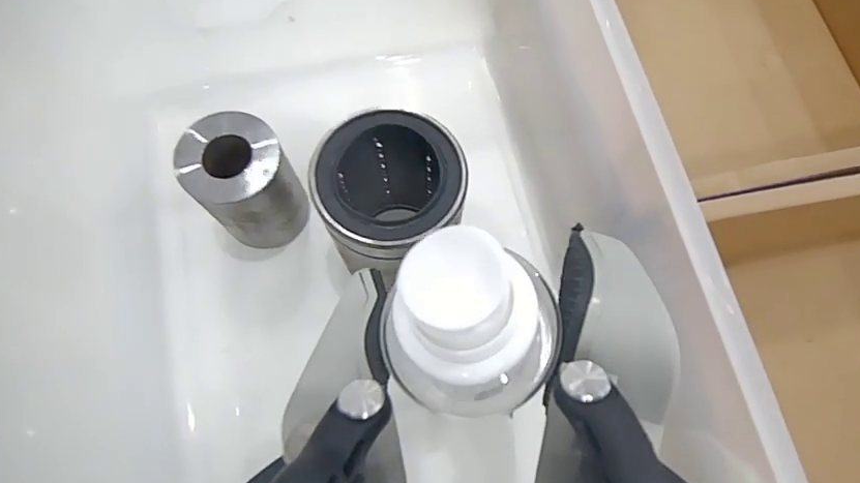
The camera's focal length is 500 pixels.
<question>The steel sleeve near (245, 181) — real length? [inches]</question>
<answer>Roughly 2.2 in at its longest.</answer>
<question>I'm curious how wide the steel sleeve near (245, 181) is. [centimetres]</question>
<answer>About 3.6 cm.</answer>
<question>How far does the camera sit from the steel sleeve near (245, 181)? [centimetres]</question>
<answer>The steel sleeve near (245, 181) sits about 17.5 cm away.</answer>
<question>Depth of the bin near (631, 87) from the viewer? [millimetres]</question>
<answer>Somewhere near 148 mm.</answer>
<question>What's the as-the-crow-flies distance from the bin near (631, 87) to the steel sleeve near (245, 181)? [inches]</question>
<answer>The distance is about 5.3 in.</answer>
